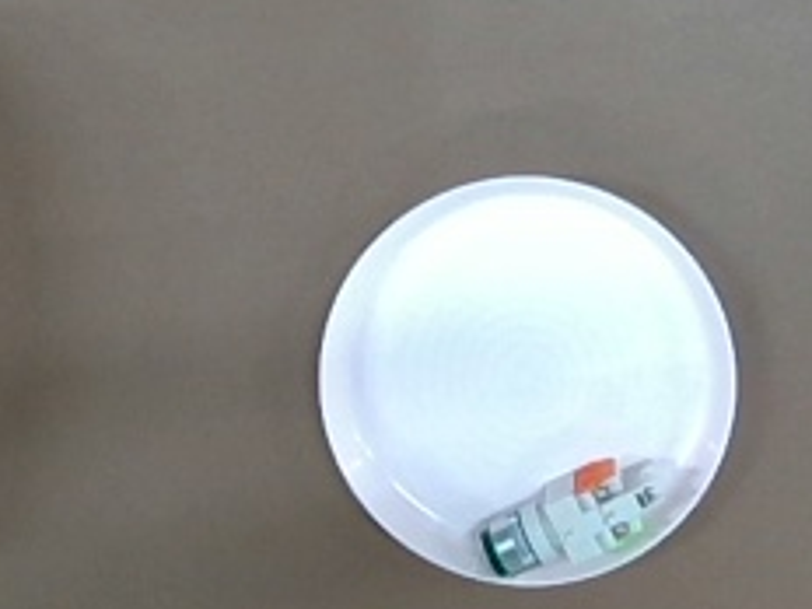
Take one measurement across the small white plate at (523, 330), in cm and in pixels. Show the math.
Actual size ~ 18.3 cm
Edges: (382, 525), (671, 236)
Apparent size = sqrt((671 - 382)**2 + (525 - 236)**2) = 409 px
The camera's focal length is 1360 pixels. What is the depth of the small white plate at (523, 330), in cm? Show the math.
Depth = focal length * actual size / apparent size = 1360 * 18.3 / 409 = 60.9 cm
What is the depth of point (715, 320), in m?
0.596
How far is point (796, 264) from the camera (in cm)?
60.1
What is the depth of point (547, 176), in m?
0.592
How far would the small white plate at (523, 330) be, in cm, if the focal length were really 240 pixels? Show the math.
Depth = focal length * actual size / apparent size = 240 * 18.3 / 409 = 10.7 cm
